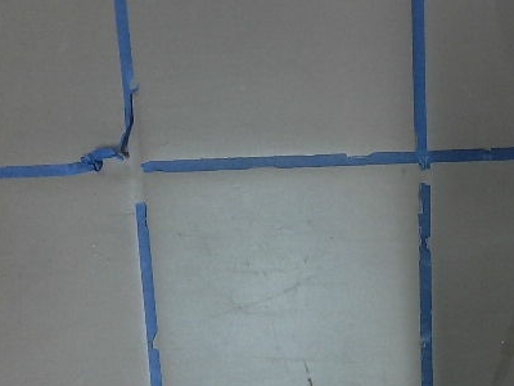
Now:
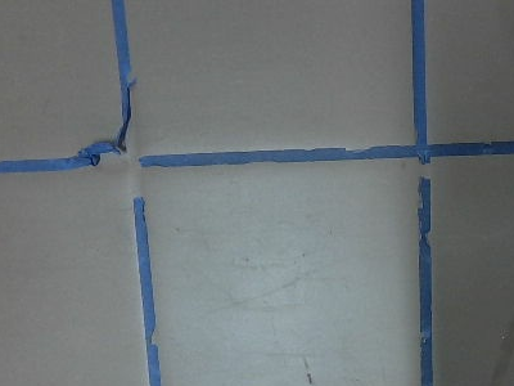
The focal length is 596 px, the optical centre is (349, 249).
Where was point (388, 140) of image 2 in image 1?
[389, 146]
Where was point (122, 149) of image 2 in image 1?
[125, 155]
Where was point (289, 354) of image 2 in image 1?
[290, 358]
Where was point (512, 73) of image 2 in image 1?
[511, 80]
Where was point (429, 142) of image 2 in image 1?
[430, 148]
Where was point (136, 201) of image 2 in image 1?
[138, 206]
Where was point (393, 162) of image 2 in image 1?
[394, 168]
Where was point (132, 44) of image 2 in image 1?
[135, 51]
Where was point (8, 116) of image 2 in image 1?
[11, 122]
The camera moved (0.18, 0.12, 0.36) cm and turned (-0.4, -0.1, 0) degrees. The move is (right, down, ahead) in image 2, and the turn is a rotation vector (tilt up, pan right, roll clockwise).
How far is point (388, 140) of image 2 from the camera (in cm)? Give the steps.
Same point in image 1: (389, 146)
Lens distortion: small
Corrected for the turn = (389, 146) rotated by (0.4, 0.1, 0) degrees = (390, 142)
Disparity in x = 390 - 388 = 2 px, too small to triangulate
Depth ≈ 48.7 cm
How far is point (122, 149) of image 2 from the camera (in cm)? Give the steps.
Same point in image 1: (125, 155)
Lens distortion: small
Corrected for the turn = (125, 155) rotated by (0.4, 0.1, 0) degrees = (126, 151)
Disparity in x = 126 - 122 = 4 px, too small to triangulate
Depth ≈ 49.6 cm
